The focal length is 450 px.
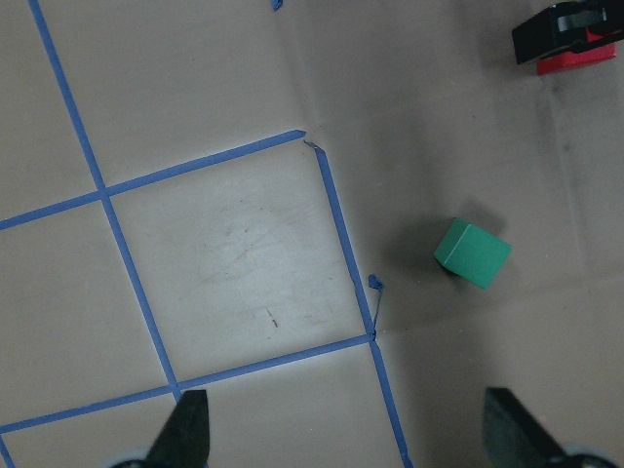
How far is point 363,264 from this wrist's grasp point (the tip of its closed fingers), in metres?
0.336

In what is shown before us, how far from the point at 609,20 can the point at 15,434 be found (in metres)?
0.731

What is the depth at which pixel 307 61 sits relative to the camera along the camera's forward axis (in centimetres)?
45.8

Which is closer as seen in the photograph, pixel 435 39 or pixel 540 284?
pixel 435 39

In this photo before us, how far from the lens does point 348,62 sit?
0.456m

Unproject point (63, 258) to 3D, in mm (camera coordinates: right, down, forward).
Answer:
(-281, 26, 507)

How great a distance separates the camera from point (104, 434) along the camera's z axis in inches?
21.45

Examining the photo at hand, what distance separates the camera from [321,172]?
1.565 feet

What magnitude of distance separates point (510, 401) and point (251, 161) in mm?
390

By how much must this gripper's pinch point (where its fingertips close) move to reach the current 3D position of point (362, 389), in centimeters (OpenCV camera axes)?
(4.2, 11.9, 35.9)

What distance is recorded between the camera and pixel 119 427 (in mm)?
542

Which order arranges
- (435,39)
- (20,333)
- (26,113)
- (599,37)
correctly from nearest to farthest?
(599,37), (435,39), (26,113), (20,333)

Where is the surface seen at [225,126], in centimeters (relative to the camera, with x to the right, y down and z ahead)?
(-9.3, -11.5, 47.3)

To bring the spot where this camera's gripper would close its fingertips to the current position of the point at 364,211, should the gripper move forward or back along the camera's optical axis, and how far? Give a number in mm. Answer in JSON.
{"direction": "forward", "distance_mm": 322}

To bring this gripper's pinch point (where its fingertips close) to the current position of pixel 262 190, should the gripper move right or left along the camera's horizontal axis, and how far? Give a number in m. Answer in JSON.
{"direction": "left", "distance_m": 0.068}

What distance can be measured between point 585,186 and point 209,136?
0.395 metres

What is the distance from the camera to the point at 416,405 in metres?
0.519

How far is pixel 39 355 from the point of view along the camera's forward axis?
0.530 metres

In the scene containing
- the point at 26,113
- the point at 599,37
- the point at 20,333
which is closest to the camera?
the point at 599,37

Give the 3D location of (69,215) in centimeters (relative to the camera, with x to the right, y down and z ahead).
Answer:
(-27.0, -2.2, 49.8)

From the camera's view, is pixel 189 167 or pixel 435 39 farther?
pixel 189 167

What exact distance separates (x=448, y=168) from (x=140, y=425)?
1.518ft

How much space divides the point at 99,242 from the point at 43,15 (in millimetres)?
240

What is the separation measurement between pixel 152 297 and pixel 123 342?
6.6 cm

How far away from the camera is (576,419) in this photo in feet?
1.685

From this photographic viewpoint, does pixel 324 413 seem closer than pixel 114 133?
No

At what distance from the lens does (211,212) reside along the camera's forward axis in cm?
49.0
